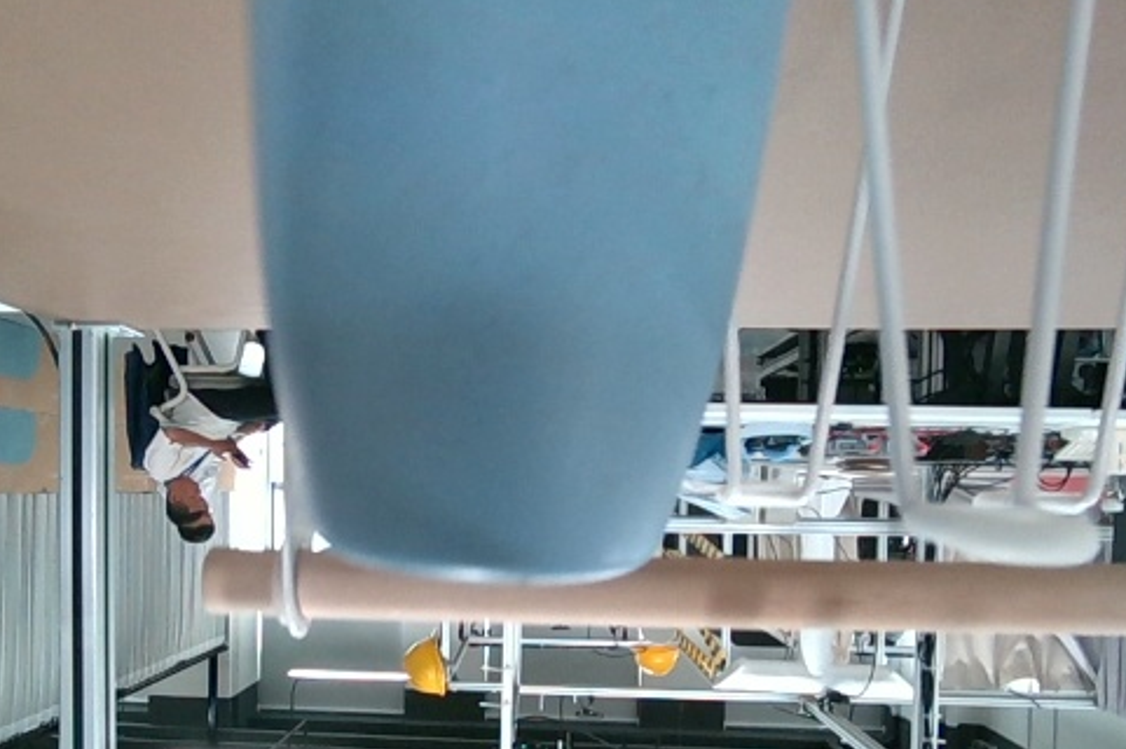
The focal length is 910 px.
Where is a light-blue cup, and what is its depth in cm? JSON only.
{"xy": [513, 122], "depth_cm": 11.3}
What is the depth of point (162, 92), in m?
0.351
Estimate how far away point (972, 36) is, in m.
0.297
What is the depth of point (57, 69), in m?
0.332
